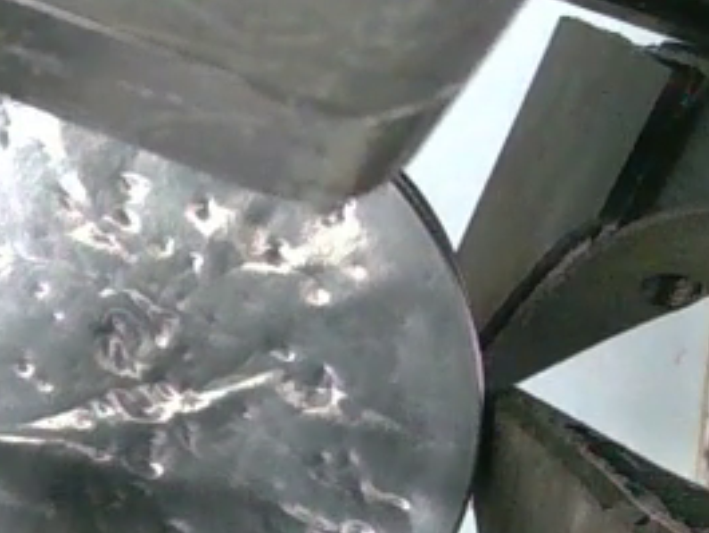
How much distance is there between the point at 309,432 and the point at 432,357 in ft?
0.06

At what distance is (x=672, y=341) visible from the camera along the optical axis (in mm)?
504

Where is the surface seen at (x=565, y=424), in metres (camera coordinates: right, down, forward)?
(0.021, 0.017, 0.127)

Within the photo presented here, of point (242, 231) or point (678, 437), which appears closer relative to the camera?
point (242, 231)

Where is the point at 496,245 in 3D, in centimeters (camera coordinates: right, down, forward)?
(1.9, -0.3, 17.3)

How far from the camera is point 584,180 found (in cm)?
14.4

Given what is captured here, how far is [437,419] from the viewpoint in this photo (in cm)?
14.2

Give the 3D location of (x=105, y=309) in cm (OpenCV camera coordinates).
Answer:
(-3.0, 0.5, 13.4)

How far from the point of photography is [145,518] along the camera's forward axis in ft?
0.45

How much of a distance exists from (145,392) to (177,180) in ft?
0.08

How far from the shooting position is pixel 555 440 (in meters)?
0.12

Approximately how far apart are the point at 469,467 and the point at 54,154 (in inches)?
2.44

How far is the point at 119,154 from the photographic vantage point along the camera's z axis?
13.2 centimetres

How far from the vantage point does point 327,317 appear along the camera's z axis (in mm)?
139

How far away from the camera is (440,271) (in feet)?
0.46

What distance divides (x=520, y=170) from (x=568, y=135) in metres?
0.02

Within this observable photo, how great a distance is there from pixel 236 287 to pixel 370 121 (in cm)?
8.7

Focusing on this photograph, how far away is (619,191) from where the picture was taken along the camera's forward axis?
13.2 centimetres

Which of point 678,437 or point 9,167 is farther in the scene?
point 678,437
